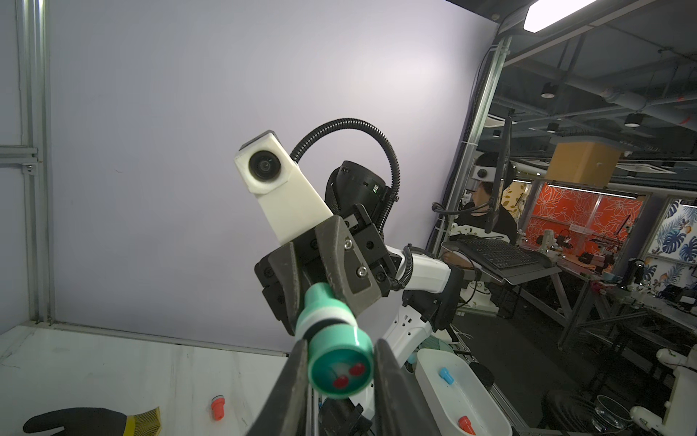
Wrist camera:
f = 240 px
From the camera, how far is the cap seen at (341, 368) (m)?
0.092 metres
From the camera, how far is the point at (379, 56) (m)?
0.606 metres
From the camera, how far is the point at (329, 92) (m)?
0.613 metres
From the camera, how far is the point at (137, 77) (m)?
0.558 metres
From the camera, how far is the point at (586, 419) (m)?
0.891 metres
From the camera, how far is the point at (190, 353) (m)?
0.629 metres
